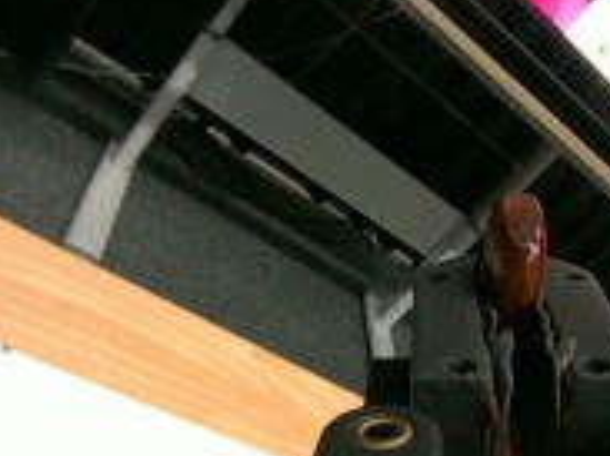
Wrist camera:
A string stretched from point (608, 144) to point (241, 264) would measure 0.92 metres.
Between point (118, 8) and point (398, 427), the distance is 1.82 metres.
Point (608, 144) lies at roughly 1.14 metres from the camera.
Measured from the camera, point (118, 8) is 1.77 metres away.
